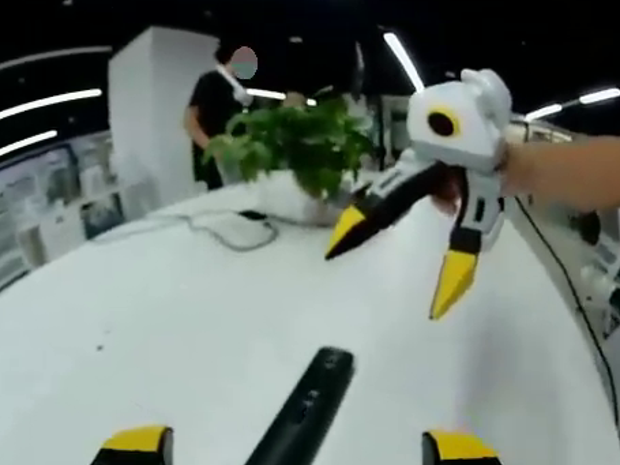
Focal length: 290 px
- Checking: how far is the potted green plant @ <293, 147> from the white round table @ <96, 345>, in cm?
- 49.5 cm
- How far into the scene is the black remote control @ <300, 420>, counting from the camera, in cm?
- 18.2 cm
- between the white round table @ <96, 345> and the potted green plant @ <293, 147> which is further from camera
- the potted green plant
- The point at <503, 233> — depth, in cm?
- 62.7 cm
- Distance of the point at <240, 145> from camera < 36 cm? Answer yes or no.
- no
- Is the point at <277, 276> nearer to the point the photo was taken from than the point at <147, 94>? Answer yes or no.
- yes
